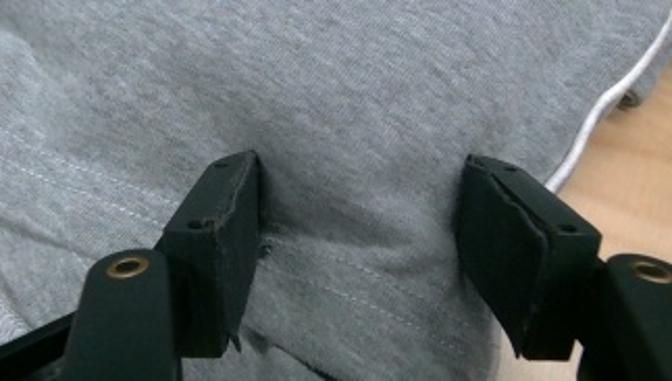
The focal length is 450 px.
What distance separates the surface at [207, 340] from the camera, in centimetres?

Looks like 7.4 centimetres.

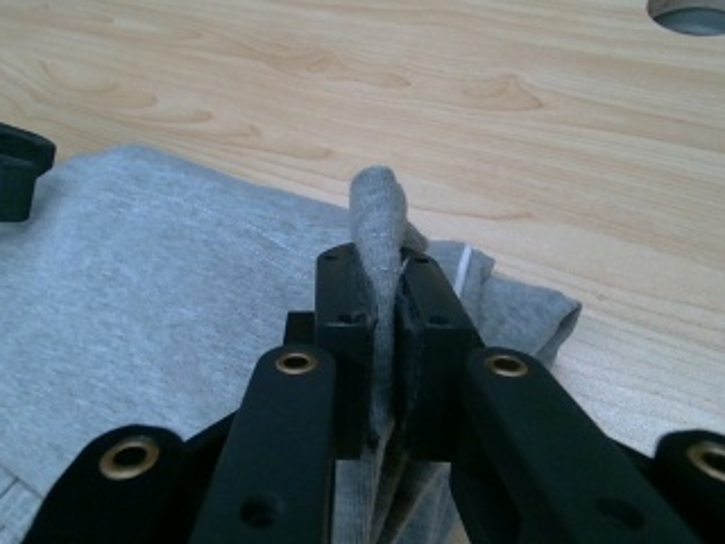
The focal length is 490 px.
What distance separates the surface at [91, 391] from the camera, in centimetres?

Looks like 14.3 centimetres.

